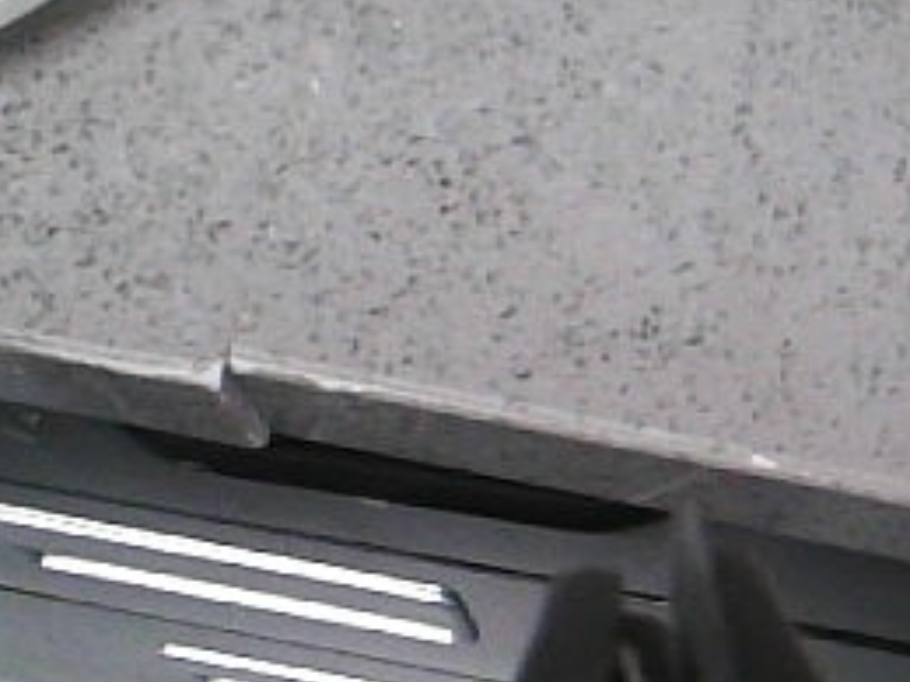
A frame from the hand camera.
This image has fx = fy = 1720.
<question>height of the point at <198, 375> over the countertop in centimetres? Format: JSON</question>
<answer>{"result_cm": 0.0}</answer>
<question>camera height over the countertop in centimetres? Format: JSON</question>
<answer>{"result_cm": 28.4}</answer>
